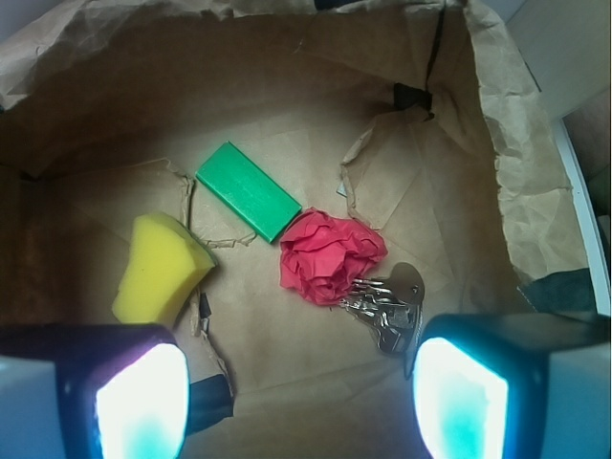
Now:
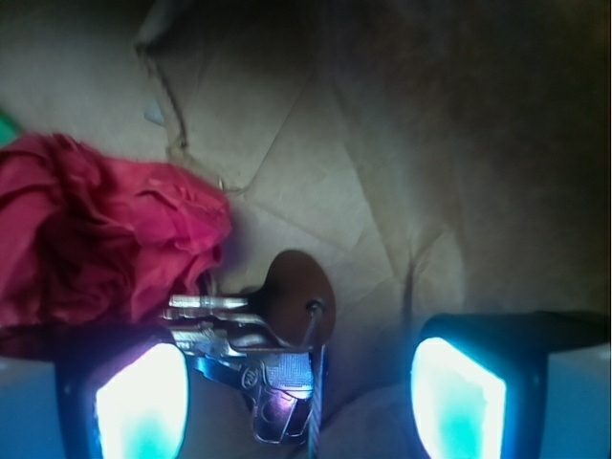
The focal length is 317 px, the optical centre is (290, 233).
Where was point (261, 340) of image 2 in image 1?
[389, 300]
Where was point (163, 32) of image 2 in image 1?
[352, 157]
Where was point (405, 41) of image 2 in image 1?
[469, 162]
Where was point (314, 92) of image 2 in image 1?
[419, 182]
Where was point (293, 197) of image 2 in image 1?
[404, 235]
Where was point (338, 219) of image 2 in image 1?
[427, 248]
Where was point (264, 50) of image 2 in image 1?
[395, 160]
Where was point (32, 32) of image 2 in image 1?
[285, 146]
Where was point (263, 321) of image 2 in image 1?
[390, 292]
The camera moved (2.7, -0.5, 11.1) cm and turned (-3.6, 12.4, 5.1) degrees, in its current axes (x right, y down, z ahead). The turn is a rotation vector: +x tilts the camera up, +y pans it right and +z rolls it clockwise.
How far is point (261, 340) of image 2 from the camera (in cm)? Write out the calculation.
Same point in image 1: (389, 300)
Lens distortion: small
With the camera's turn undone = (389, 300) rotated by (3.6, -12.4, -5.1) degrees = (321, 271)
Parallax in y = 271 − 340 = -69 px
Pixels from centre = 271 − 233 = 38 px
Depth = (focal length × move down − pixels from centre × move ahead) / parallax = (317 × (-0.5) − 38 × 11.1) / (-69) = (-158.5 − 421.8) / (-69) = -580.3 / (-69) = 8.4 cm
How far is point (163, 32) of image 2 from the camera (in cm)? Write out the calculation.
Same point in image 1: (352, 157)
Lens distortion: too large to triangulate
Depth ≈ 8.4 cm
